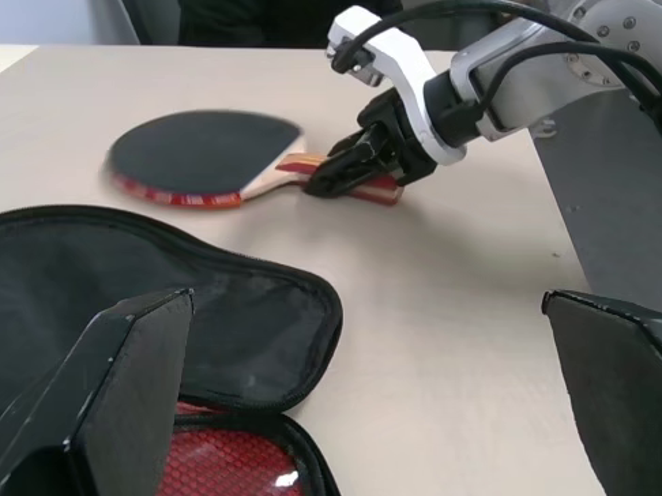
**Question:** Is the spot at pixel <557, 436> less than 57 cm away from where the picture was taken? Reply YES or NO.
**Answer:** YES.

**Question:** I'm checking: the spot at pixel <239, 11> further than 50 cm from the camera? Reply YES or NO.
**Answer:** YES.

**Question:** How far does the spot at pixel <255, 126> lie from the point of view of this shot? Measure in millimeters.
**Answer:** 484 mm.

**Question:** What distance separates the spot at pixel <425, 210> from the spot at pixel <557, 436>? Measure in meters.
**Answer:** 0.194 m.

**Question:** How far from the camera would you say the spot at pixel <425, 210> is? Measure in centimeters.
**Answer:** 40.2 cm.

